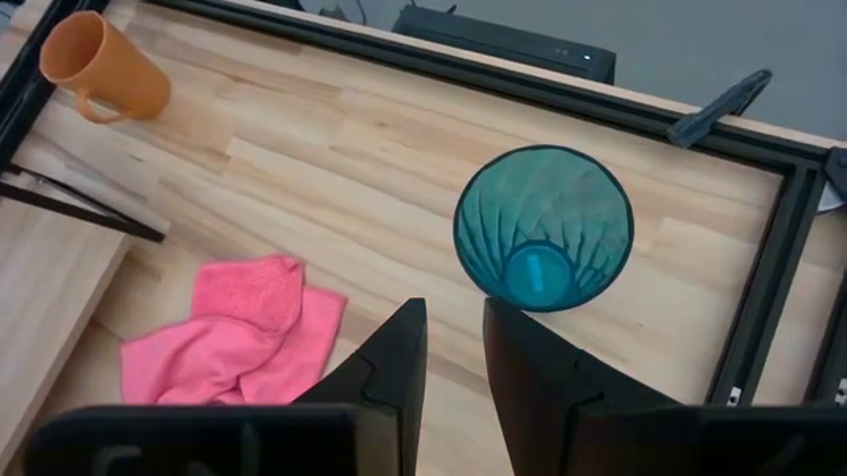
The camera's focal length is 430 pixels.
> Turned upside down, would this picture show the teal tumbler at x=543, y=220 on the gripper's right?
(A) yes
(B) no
B
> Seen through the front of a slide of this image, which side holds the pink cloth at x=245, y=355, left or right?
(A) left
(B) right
A
